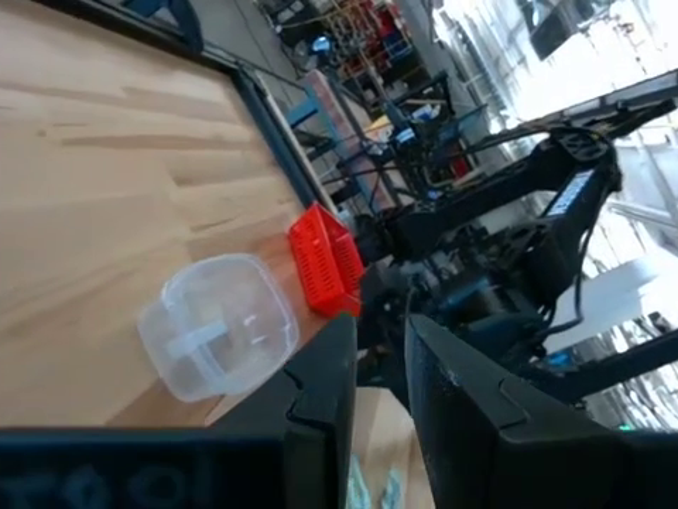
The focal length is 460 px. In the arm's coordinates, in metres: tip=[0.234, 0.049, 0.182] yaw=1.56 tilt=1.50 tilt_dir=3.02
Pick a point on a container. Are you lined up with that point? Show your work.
Container: pixel (219, 330)
Going straight down, the gripper lands: left of the picture
Gap right in the picture: about 0.076 m
Gap up in the picture: about 0.230 m
Picture right, in the arm's axes = (cos(yaw), sin(yaw)) = (cos(1.56), sin(1.56)) = (0.011, 1.000)
Picture up, in the arm's axes = (-sin(yaw), cos(yaw)) = (-1.000, 0.011)
Move = gap right * picture right + gap up * picture up = 0.076 * (0.011, 1.000) + 0.230 * (-1.000, 0.011) = (-0.229, 0.079) m
Goal = tip + move = (0.234, 0.049) + (-0.229, 0.079) = (0.005, 0.128) m
Distance to move = sqrt((-0.229)^2 + 0.079^2) = 0.242 m
Lined up (within 0.02 m)? 0.242 >= 0.02, so no
